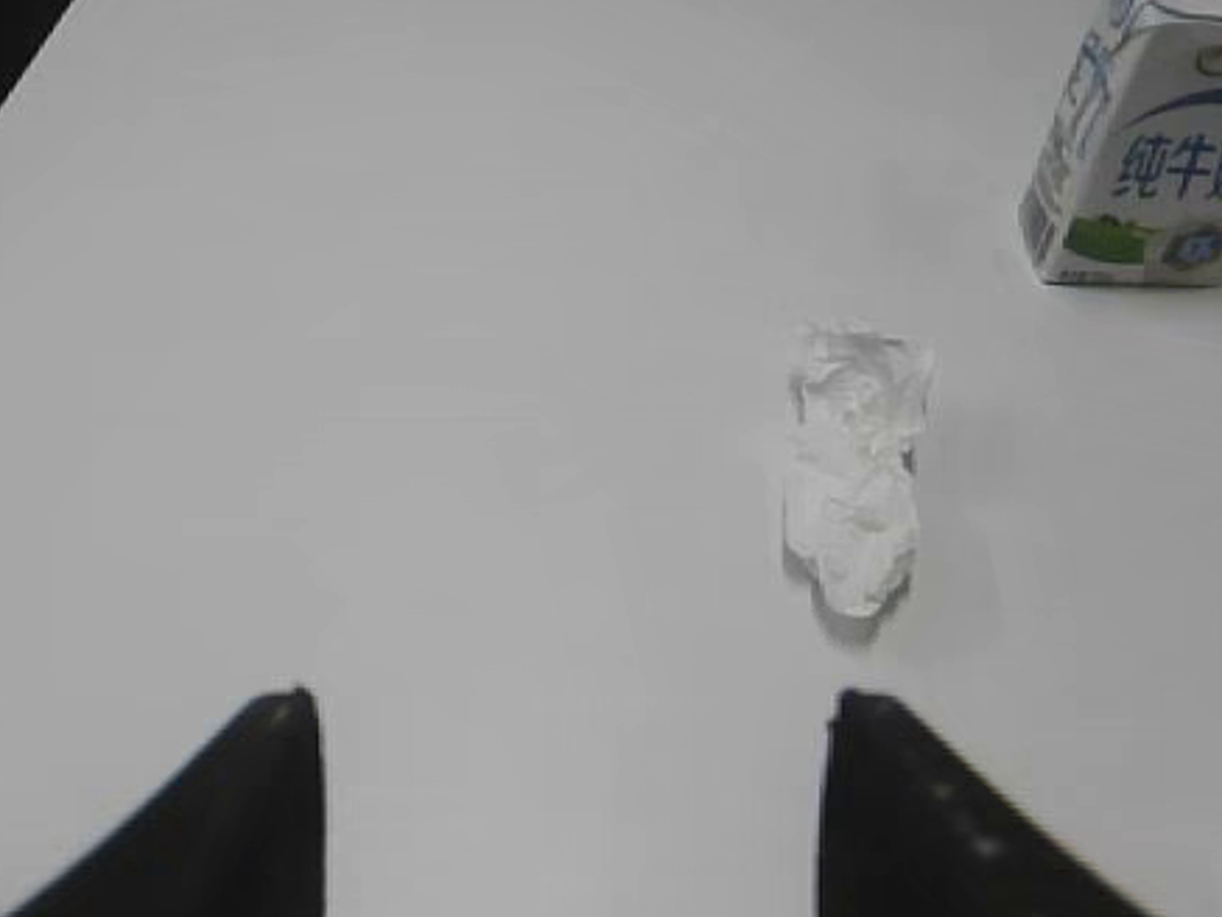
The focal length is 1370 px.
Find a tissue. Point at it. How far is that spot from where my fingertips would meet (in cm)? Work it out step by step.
Where the fingertips would meet: at (565, 788), depth ≈ 12.0 cm
Tissue: at (859, 376), depth ≈ 40.9 cm
Forward = object depth − fingertip depth = 40.9 − 12.0 = 28.9 cm
Right of the fingertips ≈ 9.3 cm
Down from the fingertips ≈ -4.7 cm
Distance = √(forward² + right² + down²) = √(28.9² + 9.3² + (-4.7)²) = 30.7 cm
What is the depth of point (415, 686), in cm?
36.5
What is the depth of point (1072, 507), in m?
0.408
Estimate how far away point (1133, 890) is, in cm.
33.5
